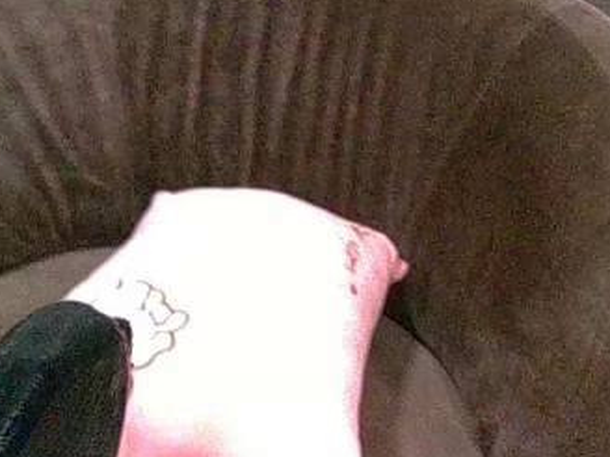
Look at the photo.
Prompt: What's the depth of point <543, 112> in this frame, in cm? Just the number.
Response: 63.7

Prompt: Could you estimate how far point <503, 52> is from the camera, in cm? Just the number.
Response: 68.7

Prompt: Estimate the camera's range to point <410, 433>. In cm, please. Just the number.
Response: 64.0

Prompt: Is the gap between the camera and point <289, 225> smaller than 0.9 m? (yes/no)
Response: Yes.

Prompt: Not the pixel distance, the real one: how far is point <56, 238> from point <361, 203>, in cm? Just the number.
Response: 33.0

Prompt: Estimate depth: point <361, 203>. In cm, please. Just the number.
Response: 74.7

